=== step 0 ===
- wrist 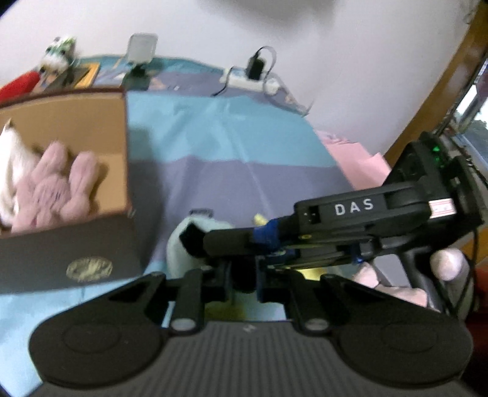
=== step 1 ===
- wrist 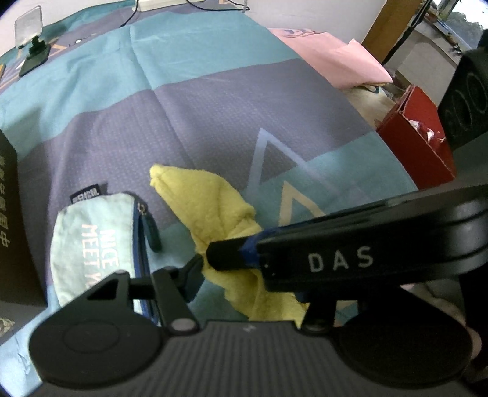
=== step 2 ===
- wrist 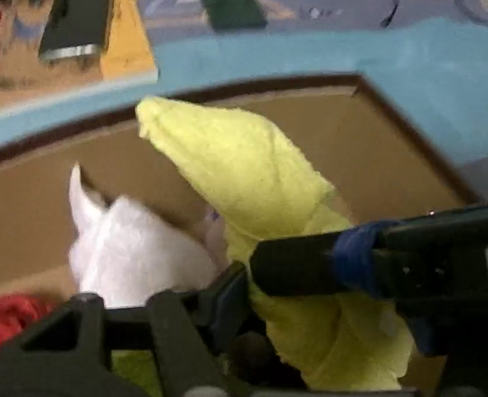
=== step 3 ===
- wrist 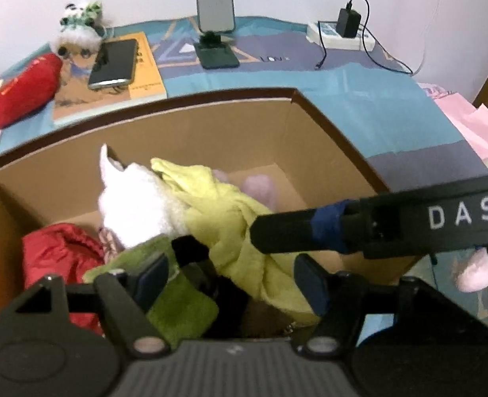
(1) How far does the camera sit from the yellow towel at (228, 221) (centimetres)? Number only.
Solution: 19.2
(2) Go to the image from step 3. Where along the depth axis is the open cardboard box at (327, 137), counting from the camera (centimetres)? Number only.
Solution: 25.5
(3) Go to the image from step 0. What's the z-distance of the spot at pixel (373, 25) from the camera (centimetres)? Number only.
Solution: 54.4
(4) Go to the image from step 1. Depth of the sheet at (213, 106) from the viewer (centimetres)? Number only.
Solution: 22.4
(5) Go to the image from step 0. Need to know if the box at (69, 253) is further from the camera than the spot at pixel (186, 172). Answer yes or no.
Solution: No
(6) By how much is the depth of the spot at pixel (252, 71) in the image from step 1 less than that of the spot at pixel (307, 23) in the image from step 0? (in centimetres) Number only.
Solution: 26.5
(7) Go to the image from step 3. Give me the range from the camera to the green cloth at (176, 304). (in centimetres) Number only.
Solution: 16.7
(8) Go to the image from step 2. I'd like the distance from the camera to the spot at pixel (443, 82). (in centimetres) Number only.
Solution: 44.3
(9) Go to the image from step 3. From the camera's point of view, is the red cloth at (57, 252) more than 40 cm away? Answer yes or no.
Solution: No
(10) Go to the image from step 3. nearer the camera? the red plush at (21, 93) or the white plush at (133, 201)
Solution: white plush
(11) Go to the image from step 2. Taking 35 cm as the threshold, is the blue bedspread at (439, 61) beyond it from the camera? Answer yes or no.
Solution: Yes
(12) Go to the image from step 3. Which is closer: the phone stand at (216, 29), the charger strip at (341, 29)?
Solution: phone stand
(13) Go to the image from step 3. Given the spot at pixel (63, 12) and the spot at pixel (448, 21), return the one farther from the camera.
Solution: spot at pixel (448, 21)
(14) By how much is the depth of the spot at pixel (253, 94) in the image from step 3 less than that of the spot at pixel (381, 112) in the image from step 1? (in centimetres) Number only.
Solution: 22.8
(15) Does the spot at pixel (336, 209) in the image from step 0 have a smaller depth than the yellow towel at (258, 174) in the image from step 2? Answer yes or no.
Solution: Yes
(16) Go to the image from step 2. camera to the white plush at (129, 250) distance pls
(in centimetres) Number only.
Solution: 20.7
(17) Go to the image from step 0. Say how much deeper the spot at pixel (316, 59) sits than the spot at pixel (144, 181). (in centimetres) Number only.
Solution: 37.1
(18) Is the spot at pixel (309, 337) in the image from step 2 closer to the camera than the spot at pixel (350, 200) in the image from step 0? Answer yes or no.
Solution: No
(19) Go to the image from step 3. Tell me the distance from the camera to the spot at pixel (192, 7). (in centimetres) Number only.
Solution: 51.2
